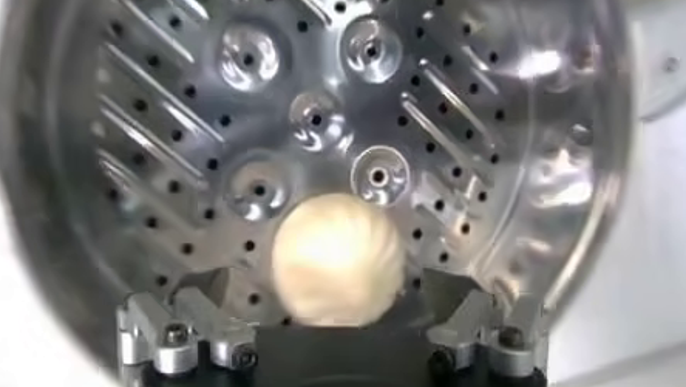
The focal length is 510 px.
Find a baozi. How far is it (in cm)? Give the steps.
Location: (336, 259)
Edge pixels: (271, 260), (405, 260)
Size in pixels = 405 - 271 = 134 px
Real size ~ 7.3 cm
Distance from the camera = focal length * real size / size in pixels = 510 * 7.3 / 134 = 27.8 cm
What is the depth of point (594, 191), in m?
0.270
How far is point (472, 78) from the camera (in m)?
0.312
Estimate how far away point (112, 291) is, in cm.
25.8
